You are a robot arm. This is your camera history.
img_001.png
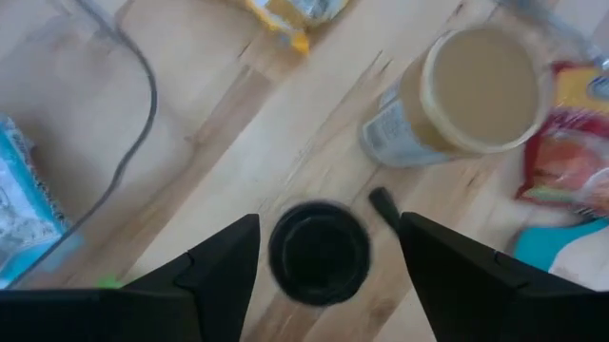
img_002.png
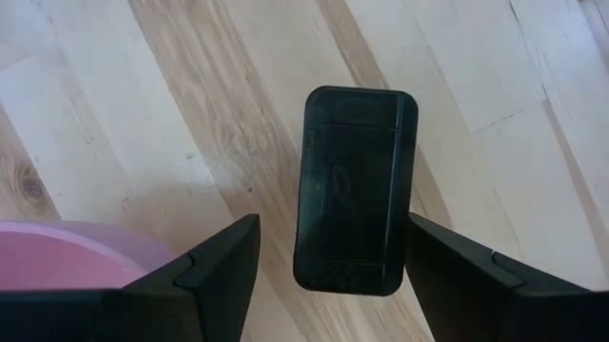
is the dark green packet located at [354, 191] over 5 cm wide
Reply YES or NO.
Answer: NO
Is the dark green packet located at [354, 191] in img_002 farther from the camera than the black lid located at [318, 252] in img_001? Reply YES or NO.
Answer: NO
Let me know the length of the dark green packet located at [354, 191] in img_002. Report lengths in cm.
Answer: 5.6 cm
